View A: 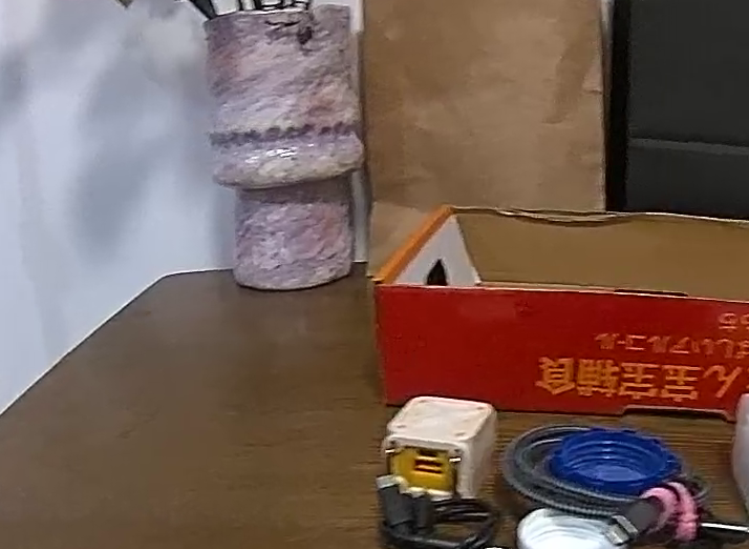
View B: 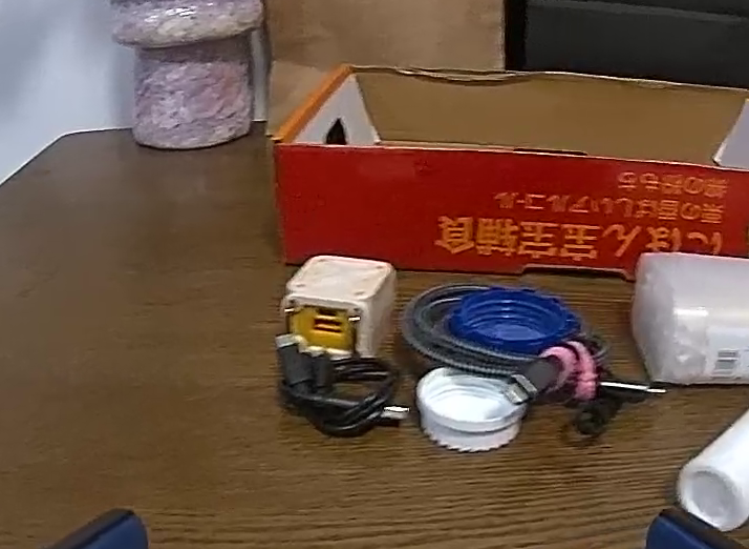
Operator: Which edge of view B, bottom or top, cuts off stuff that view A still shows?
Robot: top
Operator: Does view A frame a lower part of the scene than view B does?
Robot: no
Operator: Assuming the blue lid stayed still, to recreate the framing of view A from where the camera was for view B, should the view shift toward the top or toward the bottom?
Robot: toward the top
